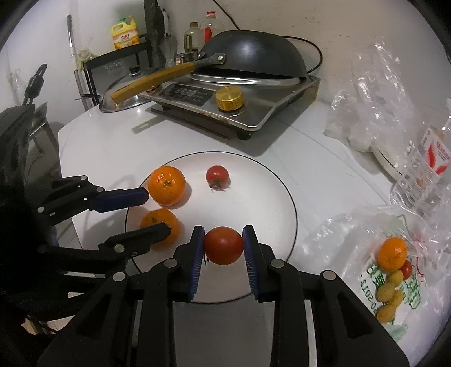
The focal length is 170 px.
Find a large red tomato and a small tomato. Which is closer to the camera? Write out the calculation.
Large red tomato: at (223, 245), depth ≈ 10.8 cm
Small tomato: at (216, 175), depth ≈ 20.1 cm
Compare the depths: 10.8 < 20.1
Answer: large red tomato
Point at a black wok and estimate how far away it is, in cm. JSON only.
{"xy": [253, 53], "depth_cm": 28.5}
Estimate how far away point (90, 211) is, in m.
0.195
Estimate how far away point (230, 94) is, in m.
0.213
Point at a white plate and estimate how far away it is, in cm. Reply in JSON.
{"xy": [253, 175], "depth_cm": 21.1}
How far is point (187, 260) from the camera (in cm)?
8.2
